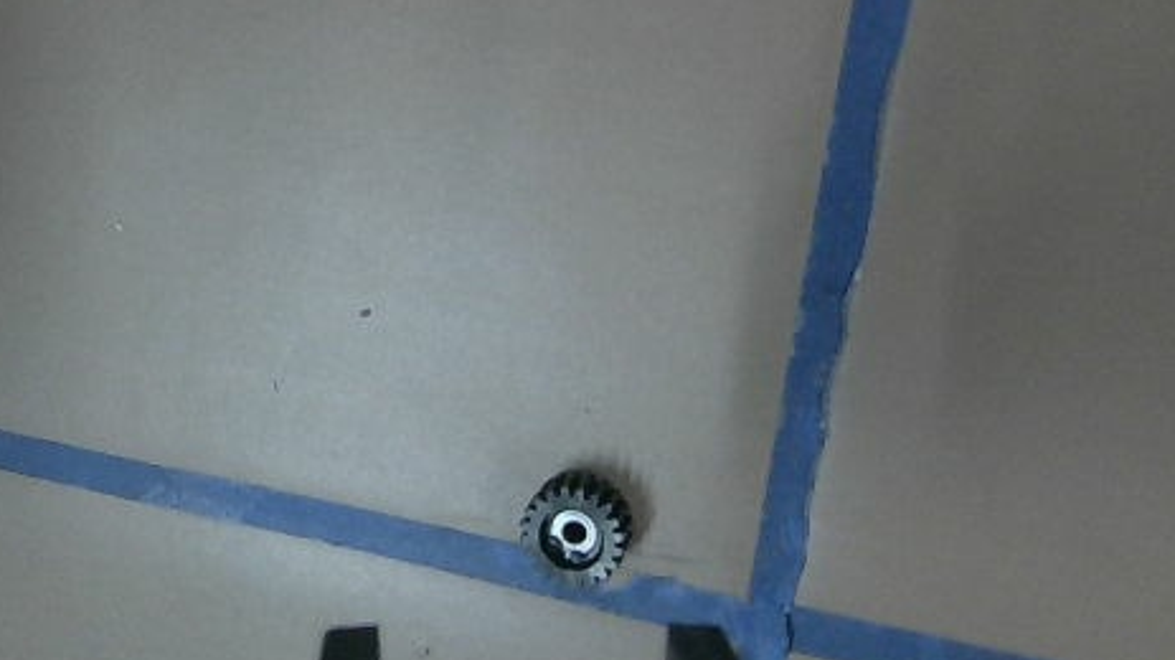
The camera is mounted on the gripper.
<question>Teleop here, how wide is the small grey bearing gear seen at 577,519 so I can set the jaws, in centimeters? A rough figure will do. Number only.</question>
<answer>2</answer>
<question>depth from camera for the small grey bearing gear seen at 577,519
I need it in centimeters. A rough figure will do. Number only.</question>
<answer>24</answer>
